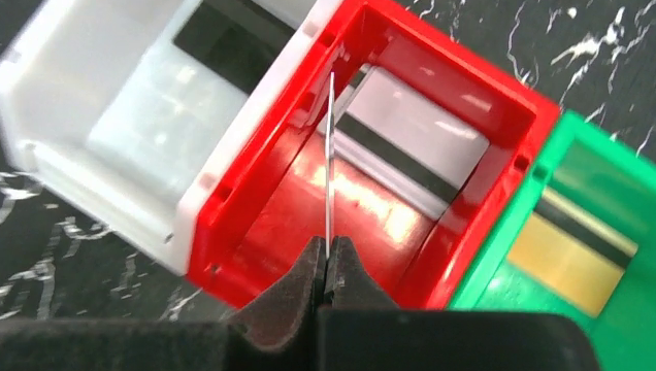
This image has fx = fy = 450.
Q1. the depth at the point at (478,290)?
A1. ~205 mm

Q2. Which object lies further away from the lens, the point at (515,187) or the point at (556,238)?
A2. the point at (556,238)

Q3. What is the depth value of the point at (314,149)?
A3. ~285 mm

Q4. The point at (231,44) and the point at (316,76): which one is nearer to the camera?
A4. the point at (316,76)

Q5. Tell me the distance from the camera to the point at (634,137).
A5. ~287 mm

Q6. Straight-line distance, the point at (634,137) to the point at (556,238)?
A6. ~89 mm

